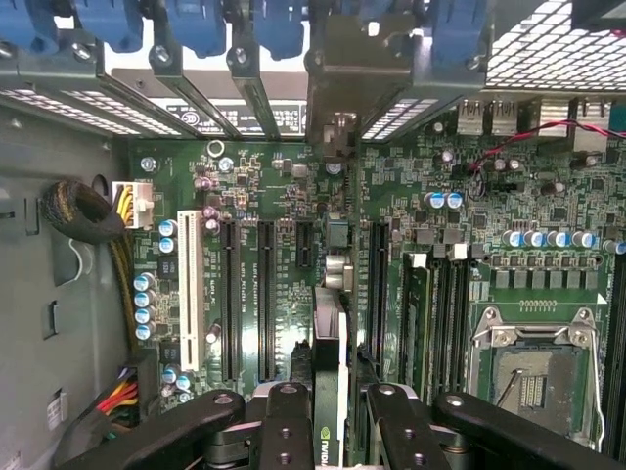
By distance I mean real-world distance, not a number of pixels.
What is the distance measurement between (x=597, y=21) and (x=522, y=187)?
0.14 meters

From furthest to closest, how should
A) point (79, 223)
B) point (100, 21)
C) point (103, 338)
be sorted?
point (103, 338) → point (79, 223) → point (100, 21)

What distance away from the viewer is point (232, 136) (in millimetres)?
203

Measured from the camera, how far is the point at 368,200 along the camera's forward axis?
0.21 metres

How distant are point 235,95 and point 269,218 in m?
0.10

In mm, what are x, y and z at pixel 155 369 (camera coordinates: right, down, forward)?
(-87, 72, 211)

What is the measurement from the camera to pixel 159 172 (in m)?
0.21

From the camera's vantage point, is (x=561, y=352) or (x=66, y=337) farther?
(x=561, y=352)

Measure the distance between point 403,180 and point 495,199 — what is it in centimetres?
5.3

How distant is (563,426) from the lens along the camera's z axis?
0.747ft

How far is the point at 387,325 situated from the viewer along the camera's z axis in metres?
0.22

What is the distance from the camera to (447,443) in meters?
0.09

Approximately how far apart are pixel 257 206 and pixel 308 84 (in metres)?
0.11

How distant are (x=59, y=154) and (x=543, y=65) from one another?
195 millimetres

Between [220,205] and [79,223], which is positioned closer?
[79,223]

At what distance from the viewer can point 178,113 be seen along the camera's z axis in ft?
0.48

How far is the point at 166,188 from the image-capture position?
209mm

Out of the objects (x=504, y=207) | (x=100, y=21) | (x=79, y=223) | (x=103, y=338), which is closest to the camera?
(x=100, y=21)

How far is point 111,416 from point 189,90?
0.15 meters

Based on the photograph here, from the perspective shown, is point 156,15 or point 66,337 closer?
point 156,15

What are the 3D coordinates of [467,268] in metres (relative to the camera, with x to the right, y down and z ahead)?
(0.086, 0.016, 0.213)

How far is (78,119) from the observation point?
0.15 metres

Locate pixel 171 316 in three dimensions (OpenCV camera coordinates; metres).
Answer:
(-0.079, 0.043, 0.215)
